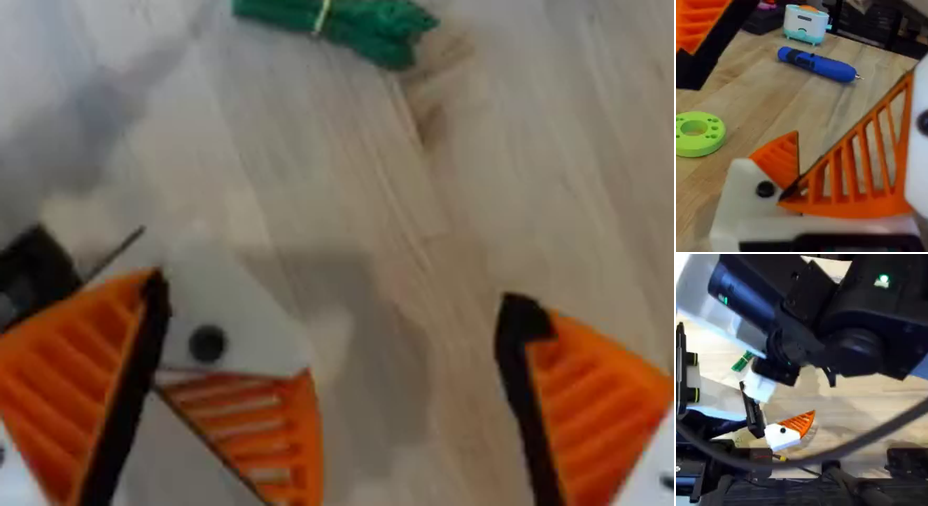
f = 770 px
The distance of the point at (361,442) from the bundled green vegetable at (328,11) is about 8.4 inches.
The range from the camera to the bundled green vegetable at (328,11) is 14.5 inches.
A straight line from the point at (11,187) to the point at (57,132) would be 1.3 inches long.
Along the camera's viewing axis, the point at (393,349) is 15.6 inches out.
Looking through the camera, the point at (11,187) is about 14.0 inches away.
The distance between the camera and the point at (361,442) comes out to 15.5 inches.
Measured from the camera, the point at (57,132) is 14.2 inches away.
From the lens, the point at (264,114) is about 15.0 inches away.
